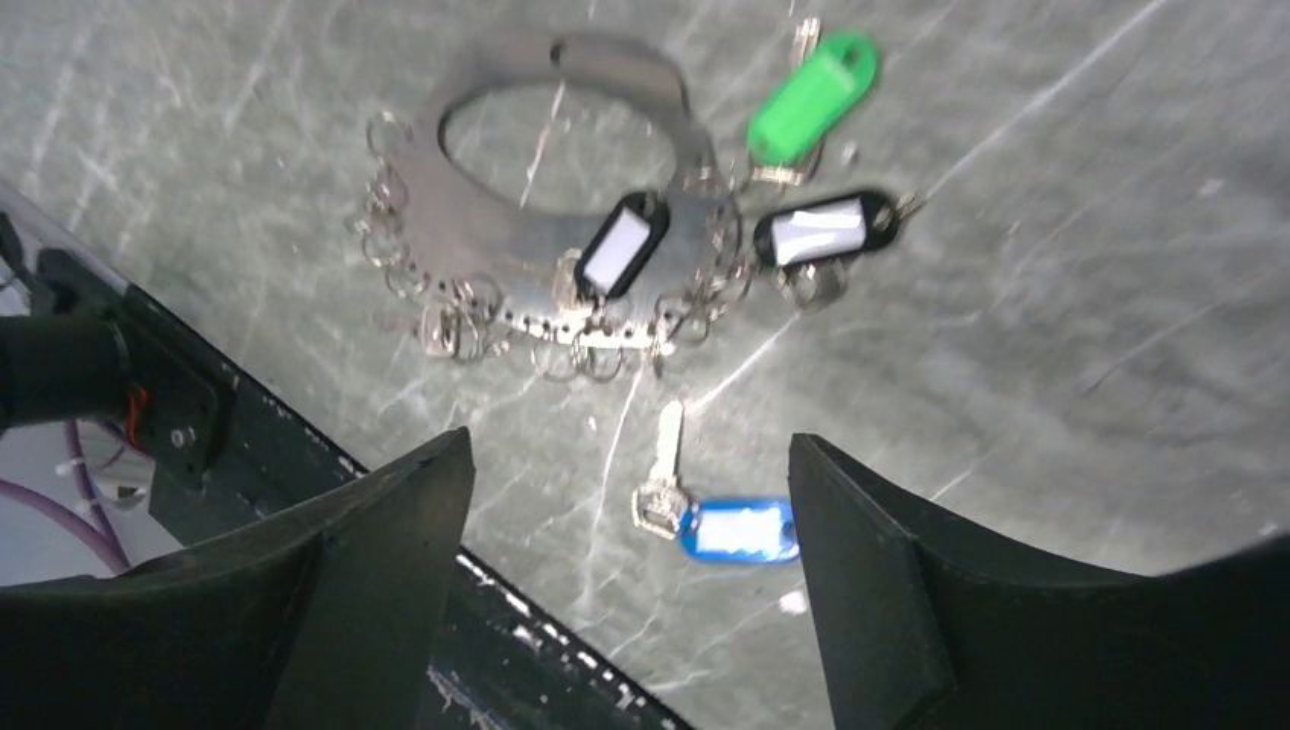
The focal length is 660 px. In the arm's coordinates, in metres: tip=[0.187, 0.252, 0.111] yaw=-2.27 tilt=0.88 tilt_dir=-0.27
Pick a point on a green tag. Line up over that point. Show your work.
Green tag: at (831, 82)
Where the gripper would land: (769, 389)
Gap right in the image ≈ 0.021 m
Gap up in the image ≈ 0.103 m
Image right, in the arm's axes = (cos(yaw), sin(yaw)) = (cos(-2.27), sin(-2.27)) = (-0.644, -0.765)
Image up, in the arm's axes = (-sin(yaw), cos(yaw)) = (0.765, -0.644)
Move = gap right × image right + gap up × image up = 0.021 × (-0.644, -0.765) + 0.103 × (0.765, -0.644) = (0.065, -0.082) m
Goal = tip + move = (0.187, 0.252) + (0.065, -0.082) = (0.252, 0.170) m
Length of the move = √(0.065² + (-0.082)²) = 0.105 m
Lined up before the move (within 0.02 m)? 0.105 ≥ 0.02, so no
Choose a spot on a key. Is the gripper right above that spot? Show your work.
Key: at (660, 501)
Where the gripper would land: (769, 389)
Gap right in the image ≈ -0.044 m
Gap up in the image ≈ -0.047 m
Image right, in the arm's axes = (cos(yaw), sin(yaw)) = (cos(-2.27), sin(-2.27)) = (-0.644, -0.765)
Image up, in the arm's axes = (-sin(yaw), cos(yaw)) = (0.765, -0.644)
Move = gap right × image right + gap up × image up = -0.044 × (-0.644, -0.765) + (-0.047) × (0.765, -0.644) = (-0.008, 0.064) m
Goal = tip + move = (0.187, 0.252) + (-0.008, 0.064) = (0.179, 0.316) m
Length of the move = √((-0.008)² + 0.064²) = 0.064 m
Lined up (within 0.02 m)? 0.064 ≥ 0.02, so no
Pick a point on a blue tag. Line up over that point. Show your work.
Blue tag: at (737, 531)
Where the gripper would land: (769, 389)
Gap right in the image ≈ -0.011 m
Gap up in the image ≈ -0.054 m
Image right, in the arm's axes = (cos(yaw), sin(yaw)) = (cos(-2.27), sin(-2.27)) = (-0.644, -0.765)
Image up, in the arm's axes = (-sin(yaw), cos(yaw)) = (0.765, -0.644)
Move = gap right × image right + gap up × image up = -0.011 × (-0.644, -0.765) + (-0.054) × (0.765, -0.644) = (-0.034, 0.043) m
Goal = tip + move = (0.187, 0.252) + (-0.034, 0.043) = (0.153, 0.295) m
Length of the move = √((-0.034)² + 0.043²) = 0.055 m
Lined up before the move (within 0.02 m)? 0.055 ≥ 0.02, so no
